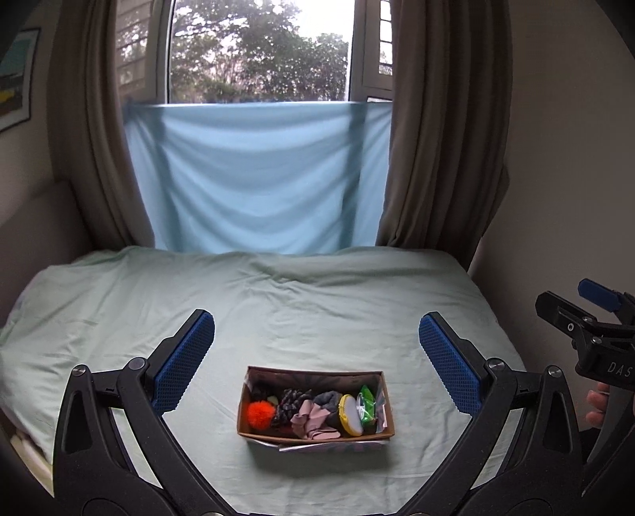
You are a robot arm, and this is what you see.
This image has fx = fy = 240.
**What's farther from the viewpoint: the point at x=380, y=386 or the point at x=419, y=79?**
The point at x=419, y=79

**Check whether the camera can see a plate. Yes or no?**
No

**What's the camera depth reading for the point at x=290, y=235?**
Approximately 46.1 in

